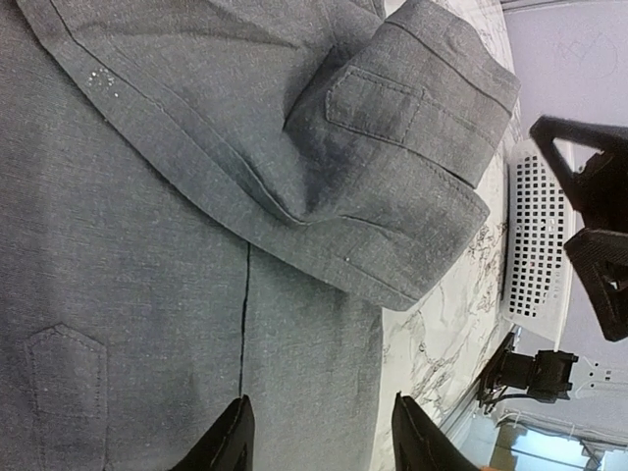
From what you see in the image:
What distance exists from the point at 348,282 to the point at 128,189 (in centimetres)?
8.8

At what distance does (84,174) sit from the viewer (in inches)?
3.41

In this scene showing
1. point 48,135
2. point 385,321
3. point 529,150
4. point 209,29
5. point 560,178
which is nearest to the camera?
point 48,135

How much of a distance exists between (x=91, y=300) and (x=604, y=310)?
213 mm

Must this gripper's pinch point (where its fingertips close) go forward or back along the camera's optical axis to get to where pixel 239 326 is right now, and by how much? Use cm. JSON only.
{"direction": "forward", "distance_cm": 3.6}

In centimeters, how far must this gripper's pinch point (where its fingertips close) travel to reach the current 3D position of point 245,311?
5.5

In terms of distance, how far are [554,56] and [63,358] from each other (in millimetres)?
880

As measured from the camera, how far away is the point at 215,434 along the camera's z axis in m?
0.070

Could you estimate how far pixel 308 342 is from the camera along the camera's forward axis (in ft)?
0.527

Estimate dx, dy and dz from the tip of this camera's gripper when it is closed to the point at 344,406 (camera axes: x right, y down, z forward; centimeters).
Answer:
(1.4, 4.7, 9.1)

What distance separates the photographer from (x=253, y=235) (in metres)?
0.121

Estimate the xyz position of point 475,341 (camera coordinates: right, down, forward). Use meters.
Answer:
(0.199, 0.128, 0.381)

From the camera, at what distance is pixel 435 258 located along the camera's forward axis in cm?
13.2

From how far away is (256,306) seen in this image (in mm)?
135

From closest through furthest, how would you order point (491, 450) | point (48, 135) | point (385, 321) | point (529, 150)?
point (48, 135) < point (385, 321) < point (529, 150) < point (491, 450)

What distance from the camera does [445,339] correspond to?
0.999 ft

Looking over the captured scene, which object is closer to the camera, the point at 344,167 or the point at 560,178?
the point at 344,167

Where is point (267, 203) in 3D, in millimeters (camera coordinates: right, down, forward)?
(-19, -14, 119)

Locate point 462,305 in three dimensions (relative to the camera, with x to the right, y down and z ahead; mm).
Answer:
(154, 69, 331)

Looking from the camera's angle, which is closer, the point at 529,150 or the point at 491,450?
the point at 529,150

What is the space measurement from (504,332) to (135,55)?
2.041 feet

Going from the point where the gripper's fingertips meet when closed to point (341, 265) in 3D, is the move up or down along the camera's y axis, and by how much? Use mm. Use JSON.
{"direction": "up", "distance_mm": 44}

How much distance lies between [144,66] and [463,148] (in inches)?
4.86

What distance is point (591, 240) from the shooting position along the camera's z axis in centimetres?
10.1

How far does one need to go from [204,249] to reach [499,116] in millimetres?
132

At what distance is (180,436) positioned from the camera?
111 millimetres

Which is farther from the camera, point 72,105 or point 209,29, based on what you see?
point 209,29
